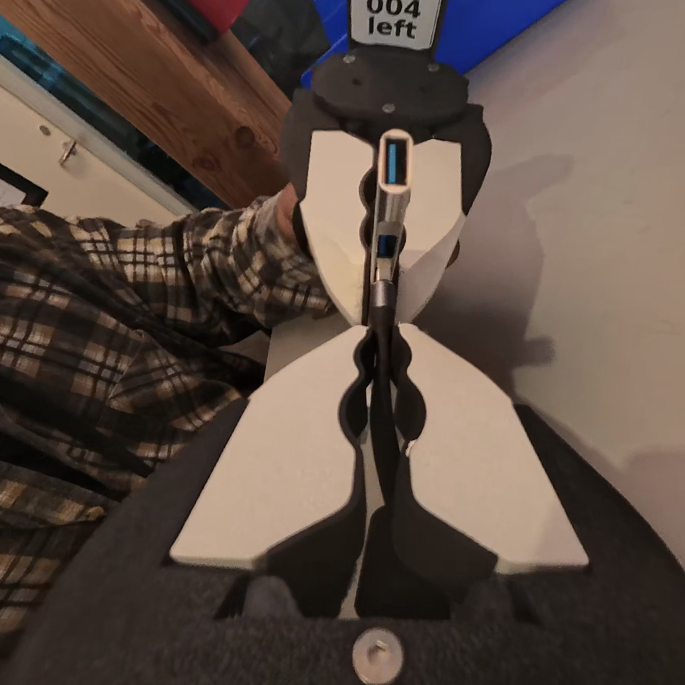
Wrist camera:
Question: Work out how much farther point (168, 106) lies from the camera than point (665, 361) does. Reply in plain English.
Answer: Just about 55.6 centimeters.

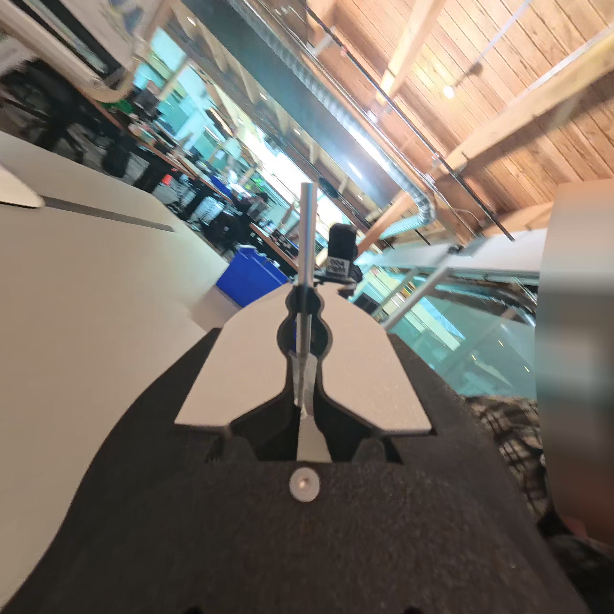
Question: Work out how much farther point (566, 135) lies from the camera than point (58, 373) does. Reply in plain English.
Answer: Just about 224.3 centimeters.

